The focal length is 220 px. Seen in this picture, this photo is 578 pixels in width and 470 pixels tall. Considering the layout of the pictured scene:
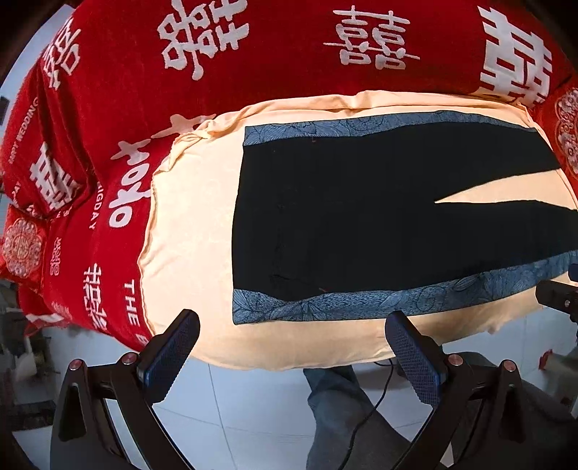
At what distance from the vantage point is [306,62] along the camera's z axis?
0.333 m

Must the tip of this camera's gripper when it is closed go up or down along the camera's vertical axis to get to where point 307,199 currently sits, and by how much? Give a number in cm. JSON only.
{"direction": "up", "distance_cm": 10.8}

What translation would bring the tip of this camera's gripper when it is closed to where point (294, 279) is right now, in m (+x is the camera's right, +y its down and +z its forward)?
(0.005, 0.012, 0.179)

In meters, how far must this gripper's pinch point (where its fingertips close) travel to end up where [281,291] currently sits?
0.181

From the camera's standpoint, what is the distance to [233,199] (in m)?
0.390

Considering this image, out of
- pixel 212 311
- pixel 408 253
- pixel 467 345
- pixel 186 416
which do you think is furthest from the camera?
pixel 186 416

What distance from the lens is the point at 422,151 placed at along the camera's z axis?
1.078 ft

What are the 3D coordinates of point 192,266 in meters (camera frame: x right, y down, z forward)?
(-0.178, 0.038, 0.374)

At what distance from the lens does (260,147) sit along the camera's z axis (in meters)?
0.390

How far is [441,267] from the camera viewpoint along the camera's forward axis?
0.267m

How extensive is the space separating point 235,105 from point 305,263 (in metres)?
0.386

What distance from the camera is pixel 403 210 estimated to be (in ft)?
1.011

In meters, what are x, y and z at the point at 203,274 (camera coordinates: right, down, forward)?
(-0.153, 0.050, 0.367)

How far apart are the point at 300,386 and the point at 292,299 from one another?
2.251 ft

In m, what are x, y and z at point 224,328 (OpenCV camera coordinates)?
(-0.113, 0.139, 0.350)

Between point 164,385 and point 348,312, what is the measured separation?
26.2 centimetres

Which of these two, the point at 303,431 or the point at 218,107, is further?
the point at 303,431

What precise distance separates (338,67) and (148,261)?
563mm

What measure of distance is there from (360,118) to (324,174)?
16.5 centimetres

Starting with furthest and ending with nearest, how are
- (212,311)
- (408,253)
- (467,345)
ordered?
(467,345)
(212,311)
(408,253)

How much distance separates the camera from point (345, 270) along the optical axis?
300 millimetres

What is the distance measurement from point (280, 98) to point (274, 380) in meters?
0.960

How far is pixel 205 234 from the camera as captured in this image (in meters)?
0.384

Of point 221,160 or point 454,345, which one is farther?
point 454,345

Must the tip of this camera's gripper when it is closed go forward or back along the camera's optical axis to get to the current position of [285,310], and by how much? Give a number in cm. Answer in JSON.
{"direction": "forward", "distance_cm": 17.0}

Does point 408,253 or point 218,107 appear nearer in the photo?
point 408,253

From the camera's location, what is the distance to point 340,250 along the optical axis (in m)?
0.309
